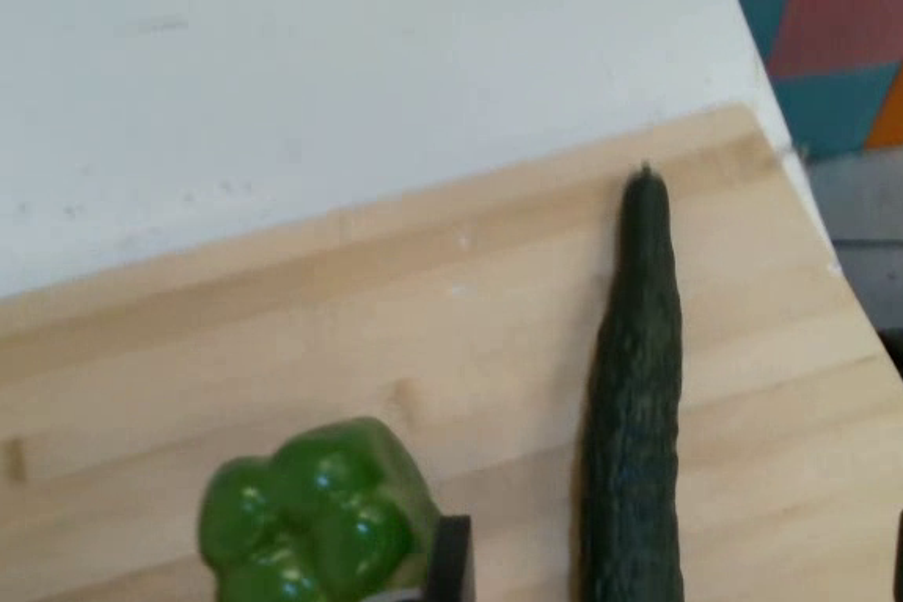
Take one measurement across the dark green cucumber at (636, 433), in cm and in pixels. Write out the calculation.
Real size ≈ 3.4 cm
Endpoints: (583, 435), (678, 432)
Size in the image = sqrt((678 - 583)^2 + (435 - 432)^2) = 95 px
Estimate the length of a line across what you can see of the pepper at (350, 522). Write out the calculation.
Real size ≈ 7.2 cm
Endpoints: (215, 573), (427, 494)
Size in the image = sqrt((427 - 215)^2 + (573 - 494)^2) = 226 px
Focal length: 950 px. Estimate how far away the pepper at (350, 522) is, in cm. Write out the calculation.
Distance = focal length * real size / size in the image = 950 * 7.2 / 226 = 30.3 cm
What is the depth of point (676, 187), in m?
0.428
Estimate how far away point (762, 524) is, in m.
0.355
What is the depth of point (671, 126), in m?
0.446
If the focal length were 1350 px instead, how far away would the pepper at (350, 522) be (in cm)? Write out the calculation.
Distance = focal length * real size / size in the image = 1350 * 7.2 / 226 = 43.0 cm
